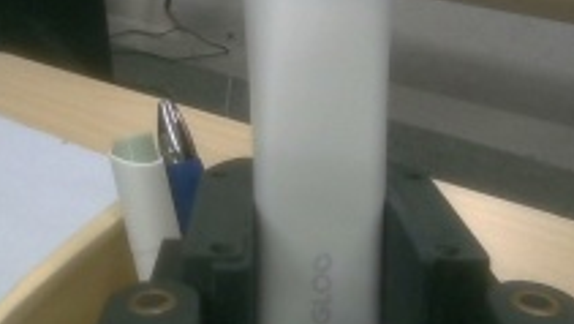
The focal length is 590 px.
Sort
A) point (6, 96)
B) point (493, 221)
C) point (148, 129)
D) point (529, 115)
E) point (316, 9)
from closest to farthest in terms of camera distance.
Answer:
point (316, 9)
point (493, 221)
point (148, 129)
point (6, 96)
point (529, 115)

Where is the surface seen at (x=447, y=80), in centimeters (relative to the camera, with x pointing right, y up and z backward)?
(48.1, 24.6, -181.1)

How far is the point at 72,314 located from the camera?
0.138 metres

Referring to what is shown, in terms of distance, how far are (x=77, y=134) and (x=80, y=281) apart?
287 millimetres

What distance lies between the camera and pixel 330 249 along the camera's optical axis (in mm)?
89

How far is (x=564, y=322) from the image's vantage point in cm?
6.7

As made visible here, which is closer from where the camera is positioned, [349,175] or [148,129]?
[349,175]

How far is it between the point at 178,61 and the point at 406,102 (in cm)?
72.1

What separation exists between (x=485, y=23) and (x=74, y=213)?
2088 mm

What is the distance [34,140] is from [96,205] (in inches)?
3.28

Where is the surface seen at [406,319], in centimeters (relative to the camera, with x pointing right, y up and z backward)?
(1.6, -2.1, -7.9)

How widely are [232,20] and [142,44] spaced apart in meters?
0.348

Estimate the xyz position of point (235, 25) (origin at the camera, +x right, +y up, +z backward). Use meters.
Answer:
(-0.184, 0.479, -2.081)

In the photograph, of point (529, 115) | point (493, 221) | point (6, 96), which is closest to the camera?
point (493, 221)

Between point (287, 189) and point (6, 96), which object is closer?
point (287, 189)

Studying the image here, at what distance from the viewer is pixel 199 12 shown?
2173 millimetres

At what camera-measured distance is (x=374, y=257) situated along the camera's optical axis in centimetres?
9.0

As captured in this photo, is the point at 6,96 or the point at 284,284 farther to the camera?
the point at 6,96

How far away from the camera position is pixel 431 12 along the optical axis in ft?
7.293

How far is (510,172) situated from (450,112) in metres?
0.278

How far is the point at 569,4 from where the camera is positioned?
1.336m

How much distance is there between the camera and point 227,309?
0.239 feet

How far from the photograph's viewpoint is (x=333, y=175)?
0.088 meters
